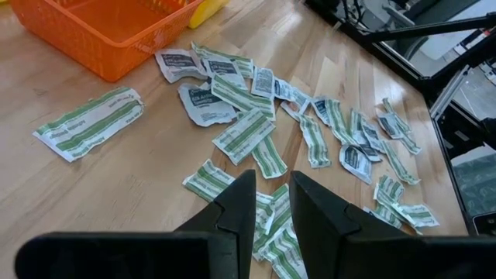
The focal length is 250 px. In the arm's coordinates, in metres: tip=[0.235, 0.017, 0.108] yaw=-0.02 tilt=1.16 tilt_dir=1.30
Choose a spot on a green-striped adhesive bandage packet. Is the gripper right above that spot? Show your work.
Green-striped adhesive bandage packet: pixel (71, 135)
Where the gripper would land: (189, 259)
Offset right in the picture ~ -0.107 m
Offset up in the picture ~ 0.074 m
Picture right, in the arm's axes = (cos(yaw), sin(yaw)) = (cos(-0.02), sin(-0.02)) = (1.000, -0.020)
Picture up, in the arm's axes = (-sin(yaw), cos(yaw)) = (0.020, 1.000)
Move = offset right * picture right + offset up * picture up = -0.107 * (1.000, -0.020) + 0.074 * (0.020, 1.000) = (-0.106, 0.076) m
Target = tip + move = (0.235, 0.017) + (-0.106, 0.076) = (0.129, 0.093) m
Length of the move = sqrt((-0.106)**2 + 0.076**2) = 0.130 m
Lined up (within 0.02 m)? 0.130 >= 0.02, so no
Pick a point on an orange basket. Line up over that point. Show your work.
Orange basket: pixel (80, 28)
Where the gripper would land: (189, 259)
Offset right in the picture ~ -0.126 m
Offset up in the picture ~ 0.126 m
Picture right, in the arm's axes = (cos(yaw), sin(yaw)) = (cos(-0.02), sin(-0.02)) = (1.000, -0.020)
Picture up, in the arm's axes = (-sin(yaw), cos(yaw)) = (0.020, 1.000)
Move = offset right * picture right + offset up * picture up = -0.126 * (1.000, -0.020) + 0.126 * (0.020, 1.000) = (-0.123, 0.129) m
Target = tip + move = (0.235, 0.017) + (-0.123, 0.129) = (0.112, 0.146) m
Length of the move = sqrt((-0.123)**2 + 0.129**2) = 0.178 m
Lined up to begin with (within 0.02 m)? 0.178 >= 0.02, so no
